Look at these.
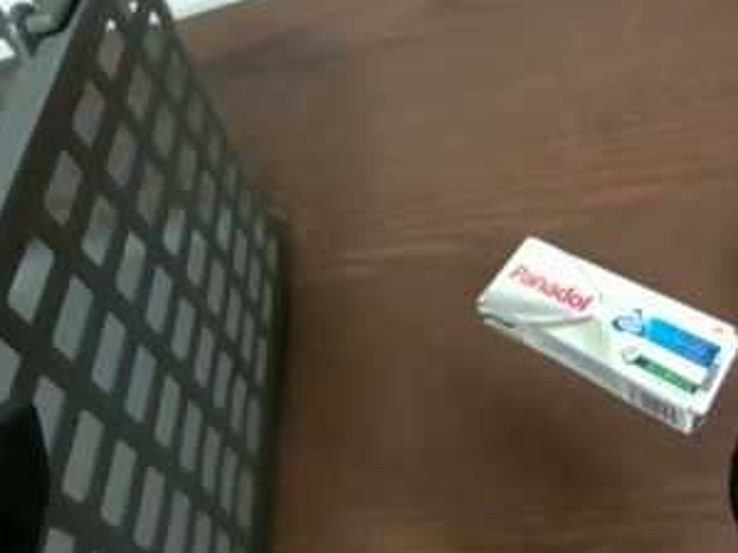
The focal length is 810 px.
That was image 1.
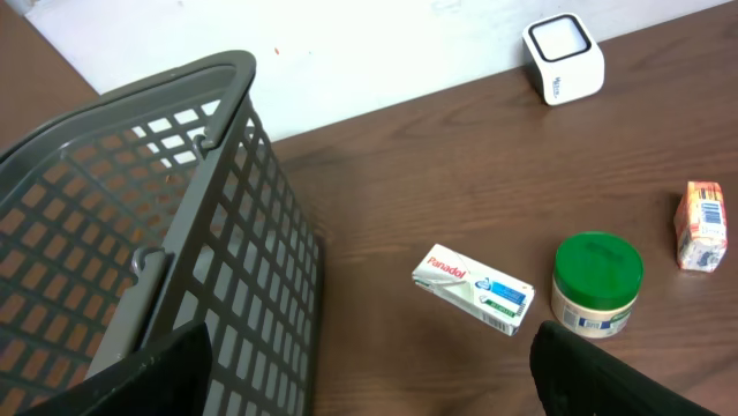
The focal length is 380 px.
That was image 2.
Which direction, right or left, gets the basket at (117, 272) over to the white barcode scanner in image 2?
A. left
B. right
B.

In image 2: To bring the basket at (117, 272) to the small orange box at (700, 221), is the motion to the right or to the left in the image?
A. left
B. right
B.

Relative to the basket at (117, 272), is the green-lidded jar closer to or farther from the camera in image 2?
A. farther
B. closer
B.

